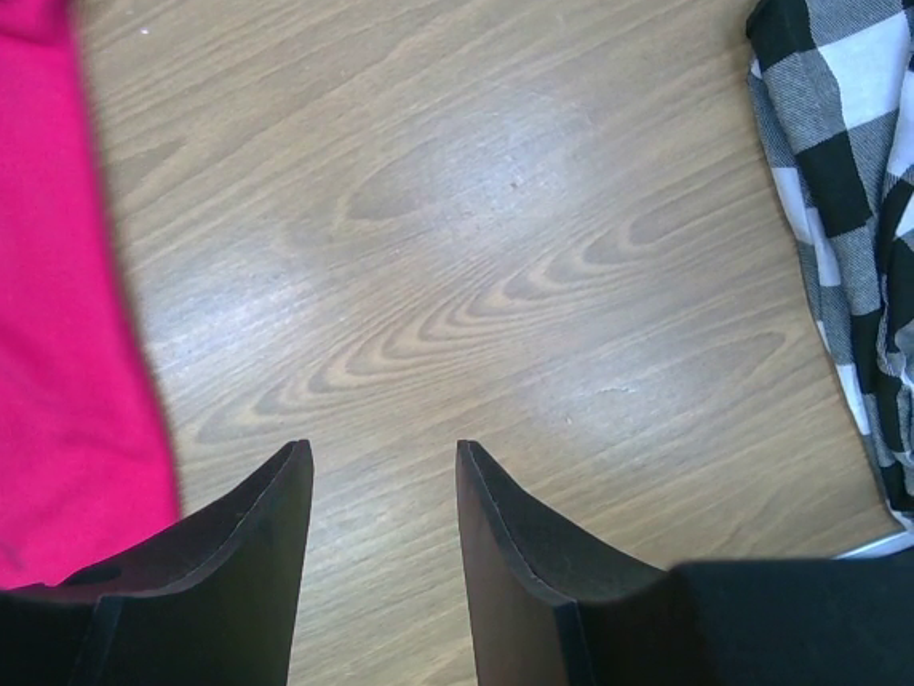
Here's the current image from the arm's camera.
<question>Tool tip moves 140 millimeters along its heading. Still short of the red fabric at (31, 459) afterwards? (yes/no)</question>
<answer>No</answer>
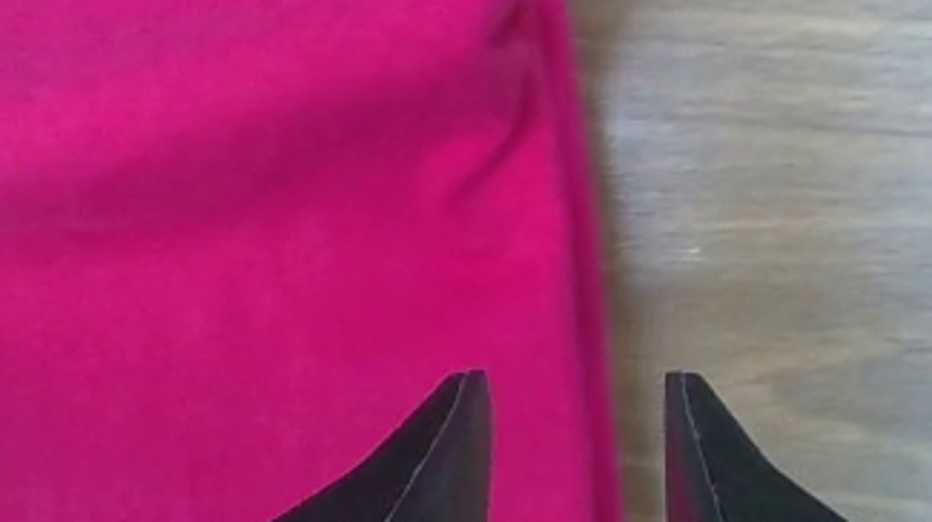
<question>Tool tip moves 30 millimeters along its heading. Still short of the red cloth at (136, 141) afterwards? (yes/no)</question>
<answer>Yes</answer>
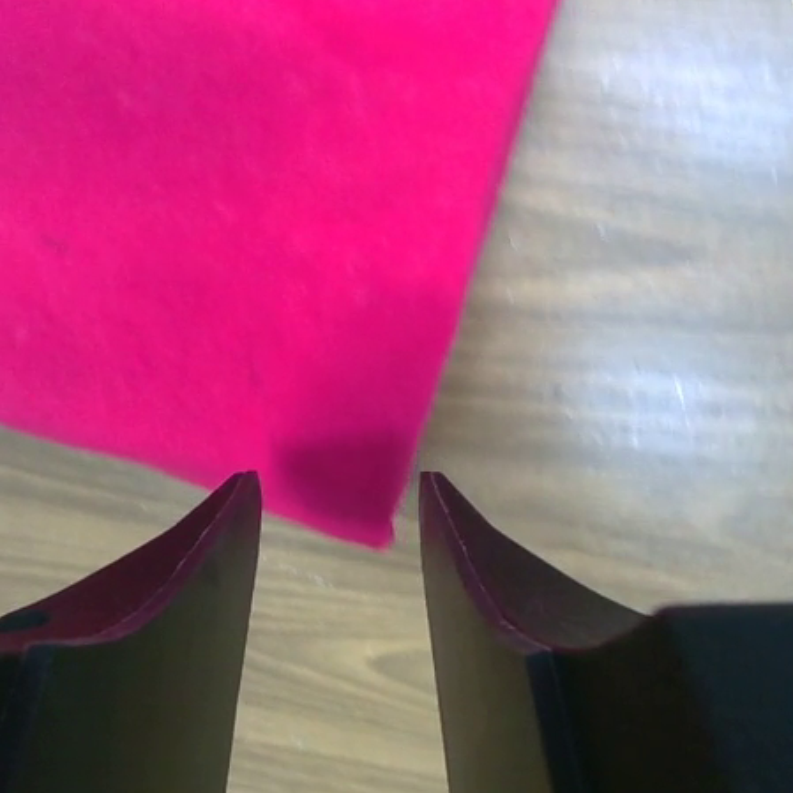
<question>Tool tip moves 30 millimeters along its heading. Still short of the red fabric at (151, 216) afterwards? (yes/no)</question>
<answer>Yes</answer>
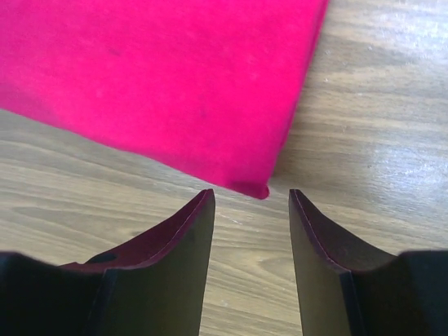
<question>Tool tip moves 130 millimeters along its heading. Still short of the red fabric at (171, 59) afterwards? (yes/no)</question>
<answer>No</answer>
